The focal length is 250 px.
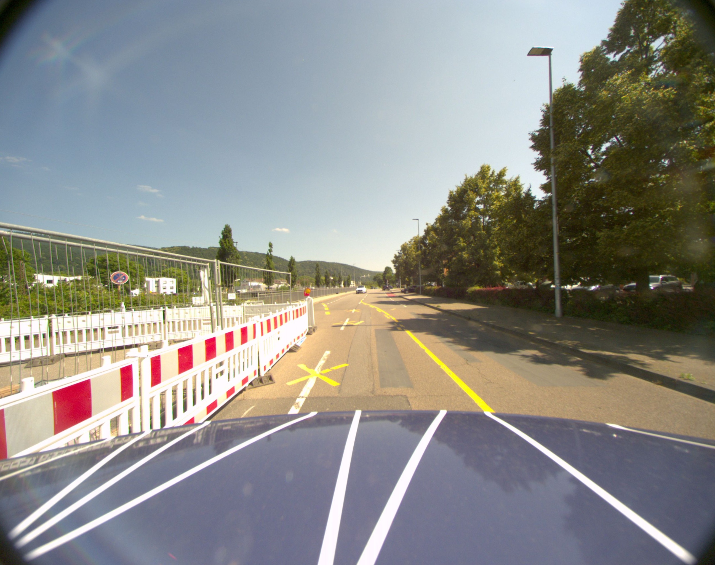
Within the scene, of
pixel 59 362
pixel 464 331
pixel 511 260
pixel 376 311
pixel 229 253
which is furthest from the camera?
pixel 229 253

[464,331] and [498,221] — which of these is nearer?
[464,331]

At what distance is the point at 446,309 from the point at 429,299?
8.82 meters

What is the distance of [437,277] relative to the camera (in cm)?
3193

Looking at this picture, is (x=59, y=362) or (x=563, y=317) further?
(x=563, y=317)

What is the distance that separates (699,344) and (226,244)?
20851 millimetres

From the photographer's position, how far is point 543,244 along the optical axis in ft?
33.6

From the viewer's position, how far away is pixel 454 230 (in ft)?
75.0

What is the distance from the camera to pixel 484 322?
404 inches

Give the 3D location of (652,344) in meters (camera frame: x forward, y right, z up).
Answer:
(6.01, 7.03, -1.41)

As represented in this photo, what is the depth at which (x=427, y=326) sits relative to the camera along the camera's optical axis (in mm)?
9998

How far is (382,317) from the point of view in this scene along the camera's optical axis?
13.2m

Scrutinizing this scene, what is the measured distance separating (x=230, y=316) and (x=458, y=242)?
16885 millimetres

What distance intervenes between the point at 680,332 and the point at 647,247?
221cm

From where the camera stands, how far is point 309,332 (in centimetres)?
889

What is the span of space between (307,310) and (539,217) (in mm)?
10407

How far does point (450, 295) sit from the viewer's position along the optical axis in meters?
21.9

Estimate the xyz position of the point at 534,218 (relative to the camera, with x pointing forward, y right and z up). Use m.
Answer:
(10.76, 7.54, 2.86)

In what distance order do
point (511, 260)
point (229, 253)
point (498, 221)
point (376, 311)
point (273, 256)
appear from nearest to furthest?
1. point (511, 260)
2. point (498, 221)
3. point (376, 311)
4. point (229, 253)
5. point (273, 256)

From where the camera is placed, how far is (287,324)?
19.9ft

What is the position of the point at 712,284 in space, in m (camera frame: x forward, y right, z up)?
(6.01, 8.48, 0.03)

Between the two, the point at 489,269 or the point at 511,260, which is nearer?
the point at 511,260

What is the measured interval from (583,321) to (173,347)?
13.5 metres
